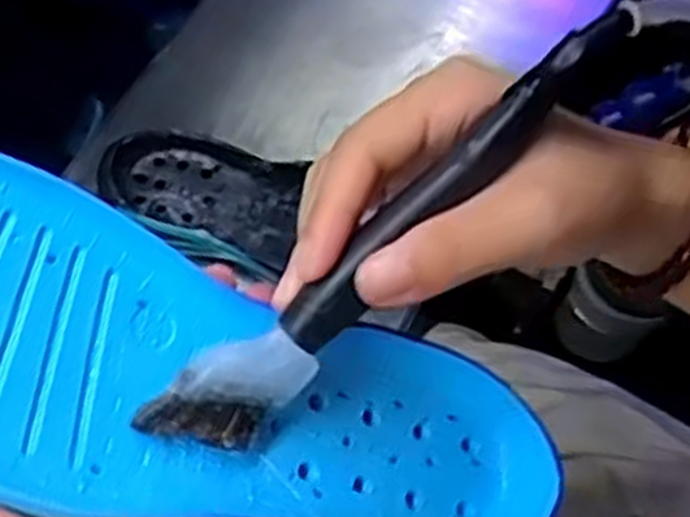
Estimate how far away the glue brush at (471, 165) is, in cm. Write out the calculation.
Edge pixels: (168, 440), (633, 26)
Actual size parallel to the image plane: about 18.1 cm
Apparent size = sqrt((633 - 168)^2 + (440 - 26)^2) = 623 px
Focal length: about 980 px
Depth = focal length * actual size / apparent size = 980 * 18.1 / 623 = 28.5 cm
